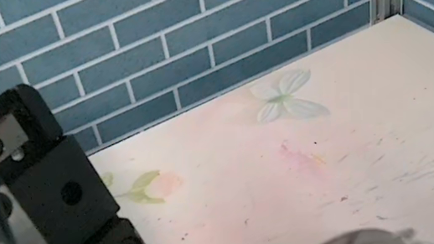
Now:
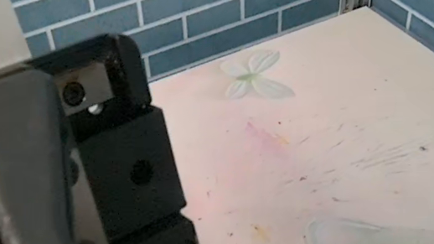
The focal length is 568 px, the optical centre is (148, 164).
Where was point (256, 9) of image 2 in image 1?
[283, 30]
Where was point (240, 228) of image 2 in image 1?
out of view
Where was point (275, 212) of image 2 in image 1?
[317, 236]
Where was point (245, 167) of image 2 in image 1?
[283, 191]
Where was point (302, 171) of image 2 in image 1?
[344, 191]
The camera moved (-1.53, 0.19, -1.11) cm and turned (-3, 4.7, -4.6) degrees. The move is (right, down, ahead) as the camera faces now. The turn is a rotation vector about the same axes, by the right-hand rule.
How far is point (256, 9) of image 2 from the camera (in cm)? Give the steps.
Match in image 1: (283, 30)
Lens distortion: small, but non-square pixels can throw off triangulation
Estimated depth ≈ 83.0 cm
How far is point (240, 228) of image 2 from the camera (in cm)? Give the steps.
Match in image 1: out of view, so can't triangulate
Estimated depth ≈ 56.7 cm
